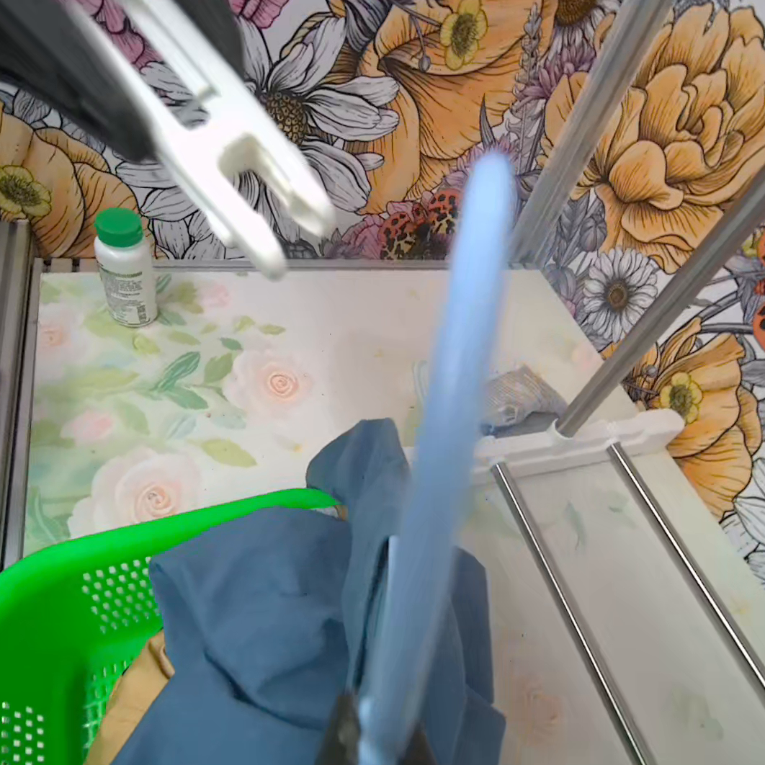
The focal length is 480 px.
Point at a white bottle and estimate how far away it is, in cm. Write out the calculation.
Pixel: (124, 281)
Endpoints: (98, 272), (152, 263)
Size in pixels = √((152 - 98)² + (272 - 263)²) = 55 px
Real size ≈ 5.0 cm
Depth = focal length · real size / size in pixels = 480 · 5.0 / 55 = 43.6 cm
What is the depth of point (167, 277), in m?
0.569
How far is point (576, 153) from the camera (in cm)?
70.2
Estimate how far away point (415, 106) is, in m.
0.609
